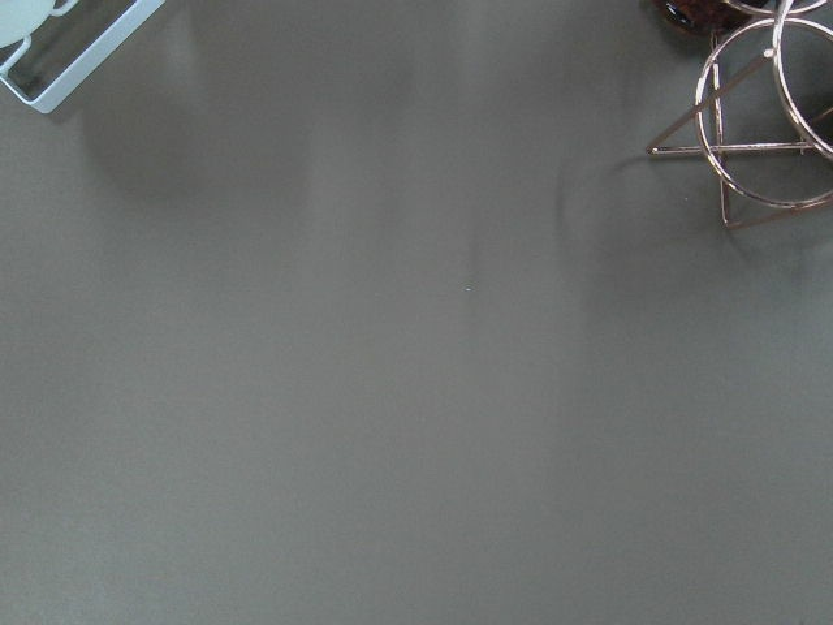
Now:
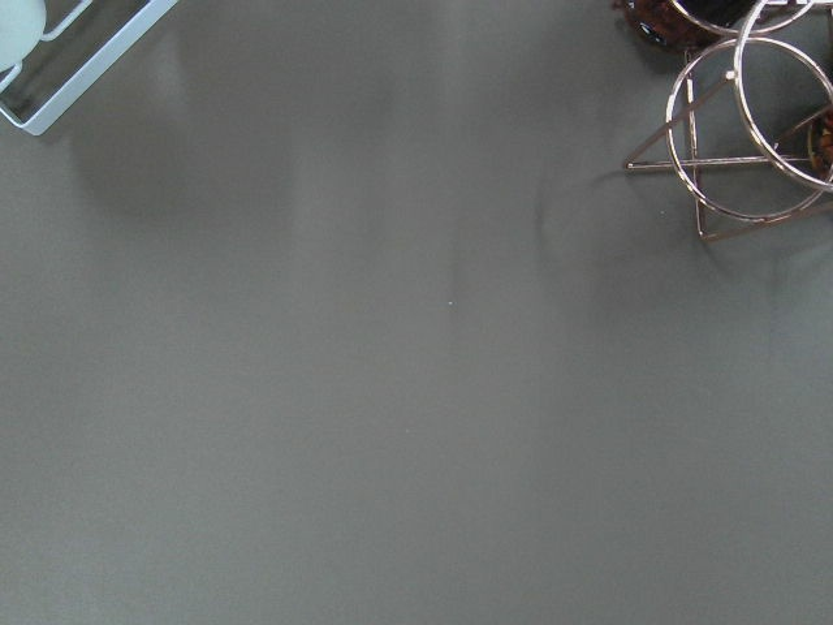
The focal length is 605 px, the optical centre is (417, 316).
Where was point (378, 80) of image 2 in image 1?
[395, 59]
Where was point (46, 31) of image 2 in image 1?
[56, 6]
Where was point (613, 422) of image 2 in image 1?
[633, 413]
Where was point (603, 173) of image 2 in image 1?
[626, 158]
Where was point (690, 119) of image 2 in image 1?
[716, 104]
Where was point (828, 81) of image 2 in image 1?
out of view
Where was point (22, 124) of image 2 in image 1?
[31, 101]
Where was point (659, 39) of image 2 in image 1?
[685, 20]
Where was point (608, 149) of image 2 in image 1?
[631, 133]
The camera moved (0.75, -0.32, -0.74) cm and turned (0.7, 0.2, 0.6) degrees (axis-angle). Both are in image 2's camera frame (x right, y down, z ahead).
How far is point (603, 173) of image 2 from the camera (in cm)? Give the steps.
In image 1: (626, 158)
Lens distortion: small
With the camera's turn undone = (626, 158) rotated by (-0.7, -0.2, -0.6) degrees = (621, 164)
Disparity in x = 621 - 603 = 18 px
Pixels from centre = 621 - 417 = 204 px
Depth = (focal length * move right - pixels from centre * move ahead) / disparity = (605 * 0.75 - 204 * (-0.74)) / 18 = (453.75 - (-150.96)) / 18 = 604.71 / 18 = 33.6 cm
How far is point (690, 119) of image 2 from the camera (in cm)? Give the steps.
In image 1: (716, 104)
Lens distortion: small
With the camera's turn undone = (716, 104) rotated by (-0.7, -0.2, -0.6) degrees = (710, 110)
Disparity in x = 710 - 690 = 20 px
Pixels from centre = 710 - 417 = 293 px
Depth = (focal length * move right - pixels from centre * move ahead) / disparity = (605 * 0.75 - 293 * (-0.74)) / 20 = (453.75 - (-216.82)) / 20 = 670.57 / 20 = 33.5 cm
